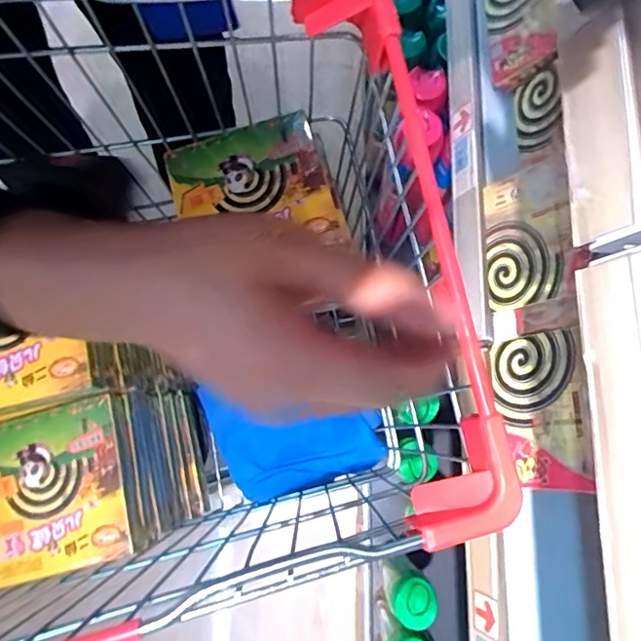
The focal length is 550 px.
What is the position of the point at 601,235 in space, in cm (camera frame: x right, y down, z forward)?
(15.4, -4.7, 30.1)

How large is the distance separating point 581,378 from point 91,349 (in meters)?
0.42

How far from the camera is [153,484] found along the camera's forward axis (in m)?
0.51

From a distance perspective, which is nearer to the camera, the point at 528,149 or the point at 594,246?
the point at 594,246

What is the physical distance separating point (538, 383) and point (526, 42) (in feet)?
1.20

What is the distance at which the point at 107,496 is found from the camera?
45.8 centimetres

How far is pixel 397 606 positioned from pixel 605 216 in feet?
1.70

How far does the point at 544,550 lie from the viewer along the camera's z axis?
1.717 ft

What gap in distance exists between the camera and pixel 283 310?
19.9 centimetres

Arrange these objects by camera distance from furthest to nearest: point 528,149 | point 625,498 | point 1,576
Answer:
point 528,149, point 1,576, point 625,498

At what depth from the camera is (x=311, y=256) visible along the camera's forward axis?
8.19 inches

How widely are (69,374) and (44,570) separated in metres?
0.17

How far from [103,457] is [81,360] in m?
0.09

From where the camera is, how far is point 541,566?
52.0 centimetres

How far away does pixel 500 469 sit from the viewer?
1.021 ft

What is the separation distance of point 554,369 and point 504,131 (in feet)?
0.93

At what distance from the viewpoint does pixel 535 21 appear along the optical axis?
0.57m

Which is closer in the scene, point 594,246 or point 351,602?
point 594,246

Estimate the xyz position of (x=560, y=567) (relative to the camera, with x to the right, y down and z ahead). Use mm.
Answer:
(229, 236, 519)

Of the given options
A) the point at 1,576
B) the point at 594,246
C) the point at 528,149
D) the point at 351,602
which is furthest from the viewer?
the point at 351,602

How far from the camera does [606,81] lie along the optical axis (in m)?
0.31

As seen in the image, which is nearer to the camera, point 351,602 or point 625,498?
point 625,498

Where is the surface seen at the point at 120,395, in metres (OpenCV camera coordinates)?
(-0.185, 0.069, 0.501)
